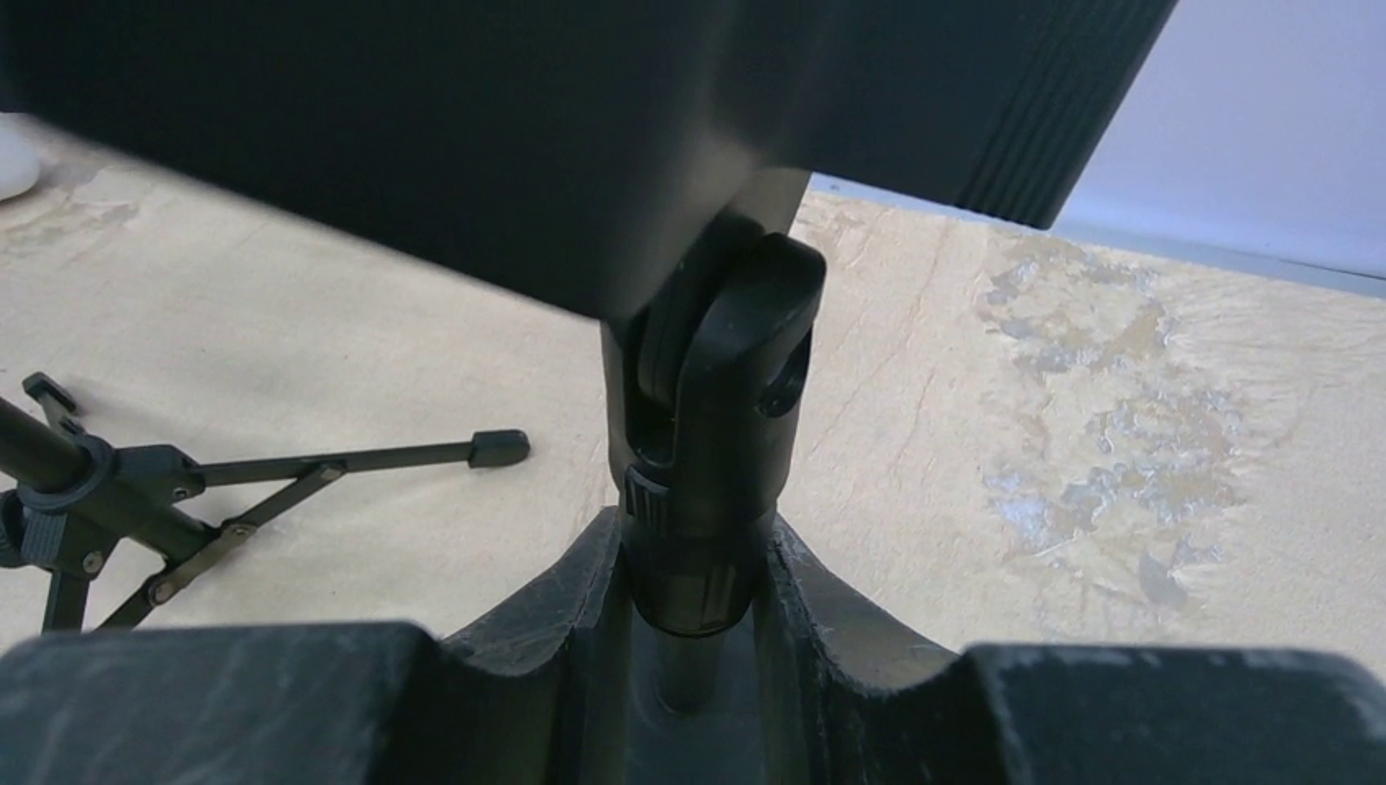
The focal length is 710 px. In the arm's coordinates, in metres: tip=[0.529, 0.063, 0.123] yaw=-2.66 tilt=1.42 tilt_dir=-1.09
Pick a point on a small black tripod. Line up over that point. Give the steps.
Small black tripod: pixel (98, 491)
Going straight down, the gripper lands at: (699, 661)
Error right in the picture ~ -0.161 m
Error up in the picture ~ 0.025 m
Picture right, in the arm's axes = (cos(yaw), sin(yaw)) = (cos(-2.66), sin(-2.66)) = (-0.886, -0.463)
Picture up, in the arm's axes = (-sin(yaw), cos(yaw)) = (0.463, -0.886)
Move = error right * picture right + error up * picture up = -0.161 * (-0.886, -0.463) + 0.025 * (0.463, -0.886) = (0.154, 0.052) m
Target = tip + move = (0.529, 0.063) + (0.154, 0.052) = (0.683, 0.115) m
Length of the move = sqrt(0.154**2 + 0.052**2) = 0.163 m
Lined up to begin with (within 0.02 m)? 0.163 >= 0.02, so no
